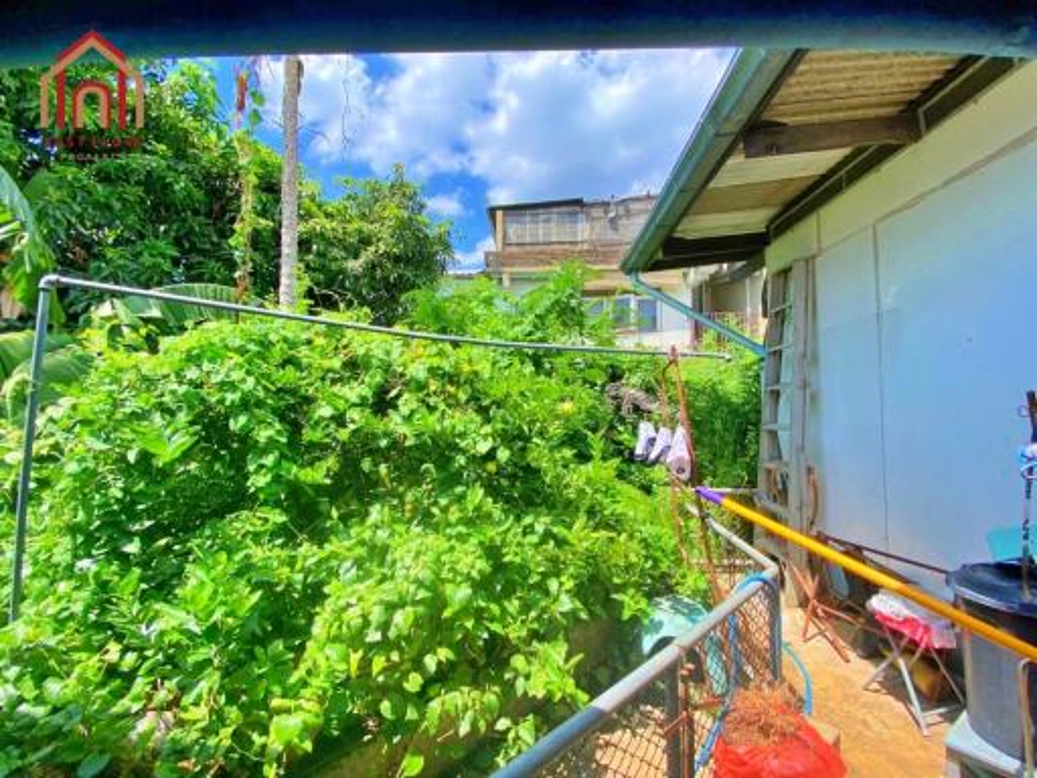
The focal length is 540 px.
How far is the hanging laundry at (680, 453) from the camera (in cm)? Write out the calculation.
Endpoints: (678, 424), (680, 480)
Physical span ≈ 30.5 cm
Span in pixels = sqrt((680 - 678)^2 + (480 - 424)^2) = 56 px
Distance = focal length * physical span / span in pixels = 540 * 30.5 / 56 = 294.1 cm
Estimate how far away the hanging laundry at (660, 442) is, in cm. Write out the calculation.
Endpoints: (667, 427), (652, 463)
Physical span ≈ 23.4 cm
Span in pixels = sqrt((667 - 652)^2 + (463 - 427)^2) = 39 px
Distance = focal length * physical span / span in pixels = 540 * 23.4 / 39 = 324.0 cm
